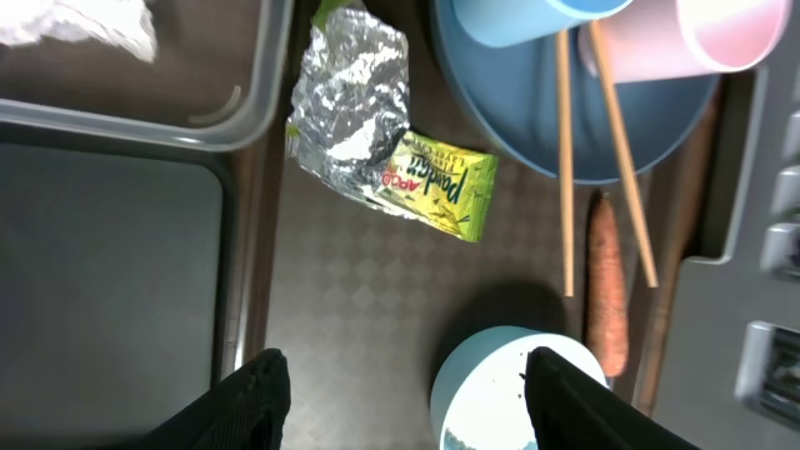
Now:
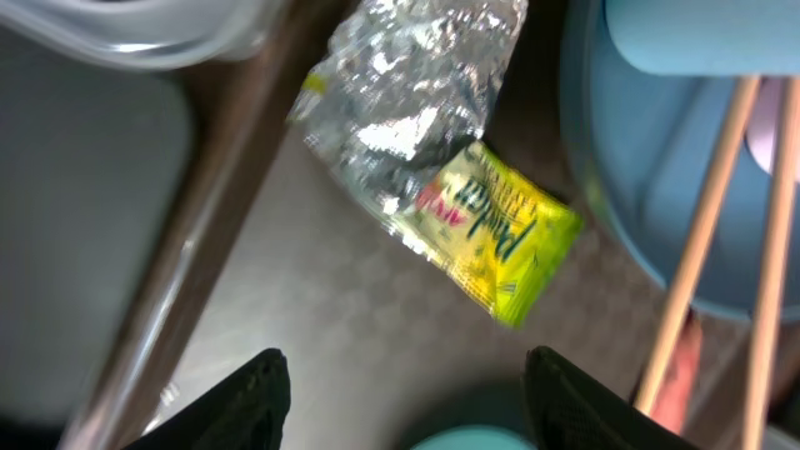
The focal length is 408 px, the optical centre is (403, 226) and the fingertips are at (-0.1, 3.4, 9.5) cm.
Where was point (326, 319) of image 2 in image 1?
[352, 287]
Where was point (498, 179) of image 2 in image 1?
[431, 150]
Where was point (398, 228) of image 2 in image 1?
[378, 204]
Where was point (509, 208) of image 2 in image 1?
[446, 166]
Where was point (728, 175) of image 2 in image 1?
[569, 94]
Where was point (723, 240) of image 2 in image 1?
[595, 138]
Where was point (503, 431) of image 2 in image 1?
[504, 327]
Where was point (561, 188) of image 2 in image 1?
[476, 142]
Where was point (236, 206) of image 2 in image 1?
[268, 228]
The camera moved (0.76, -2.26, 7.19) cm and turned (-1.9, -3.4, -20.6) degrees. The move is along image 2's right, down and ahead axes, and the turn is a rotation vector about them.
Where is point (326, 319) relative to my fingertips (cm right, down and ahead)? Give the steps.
Match in image 1: (352, 287)
Lens distortion: small
Without the rotation = (352, 287) rotated by (1.9, 3.4, 20.6) degrees = (360, 256)
Parallax in y = 256 - 319 = -63 px
Pixels from centre = 256 - 226 = 30 px
Depth = (focal length · move down - pixels from centre · move ahead) / parallax = (408 · (-2.26) - 30 · 7.19) / (-63) = (-922.08 - 215.7) / (-63) = -1137.78 / (-63) = 18.1 cm
Right of the camera = (x - centre x) · depth / focal length = (326 - 403) · 18.1 / 408 = -3.4 cm
Down from the camera = (y - centre y) · depth / focal length = (319 - 226) · 18.1 / 408 = 4.1 cm
Offset = (right, down, depth) - fingertips = (-3.4, 4.1, 18.1) - (-0.1, 3.4, 9.5) = (-3.3, 0.7, 8.6) cm
Is that point where the fingertips would close? no
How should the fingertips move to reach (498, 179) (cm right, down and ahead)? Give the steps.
Match in image 1: (431, 150)
Lens distortion: small
Without the rotation = (431, 150) rotated by (1.9, 3.4, 20.6) degrees = (483, 155)
Parallax in y = 155 - 179 = -24 px
Pixels from centre = 155 - 226 = -71 px
Depth = (focal length · move down - pixels from centre · move ahead) / parallax = (408 · (-2.26) - (-71) · 7.19) / (-24) = (-922.08 - (-510.49)) / (-24) = -411.59 / (-24) = 17.1 cm
Right of the camera = (x - centre x) · depth / focal length = (498 - 403) · 17.1 / 408 = 4.0 cm
Down from the camera = (y - centre y) · depth / focal length = (179 - 226) · 17.1 / 408 = -2.0 cm
Offset = (right, down, depth) - fingertips = (4.0, -2.0, 17.1) - (-0.1, 3.4, 9.5) = (4.1, -5.4, 7.6) cm
Is that point where the fingertips would close? no
